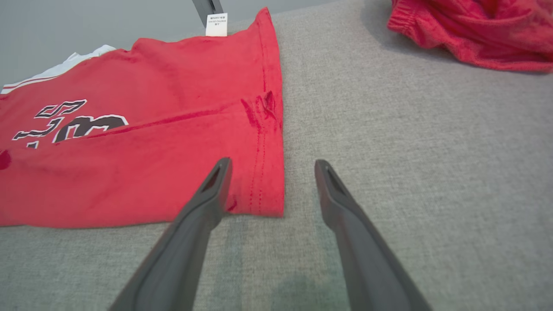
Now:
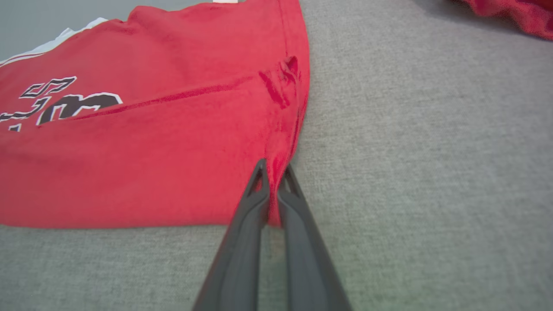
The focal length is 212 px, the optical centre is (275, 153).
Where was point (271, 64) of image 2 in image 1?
[252, 93]
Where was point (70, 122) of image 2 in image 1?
[83, 140]
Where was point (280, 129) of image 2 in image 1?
[256, 147]
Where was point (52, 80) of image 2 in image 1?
[64, 102]
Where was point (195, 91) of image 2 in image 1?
[189, 114]
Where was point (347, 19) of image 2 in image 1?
[316, 52]
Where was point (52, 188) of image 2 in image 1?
[69, 195]
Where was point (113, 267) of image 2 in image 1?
[120, 256]
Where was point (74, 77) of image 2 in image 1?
[84, 100]
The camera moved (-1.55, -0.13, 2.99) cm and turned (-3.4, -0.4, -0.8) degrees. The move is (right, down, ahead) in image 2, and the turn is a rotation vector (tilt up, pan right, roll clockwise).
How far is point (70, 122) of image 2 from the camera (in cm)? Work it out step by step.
Same point in image 1: (83, 140)
Lens distortion: too large to triangulate
Depth ≈ 14.6 cm
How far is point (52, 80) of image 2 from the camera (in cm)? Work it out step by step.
Same point in image 1: (64, 102)
Lens distortion: too large to triangulate
Depth ≈ 19.6 cm
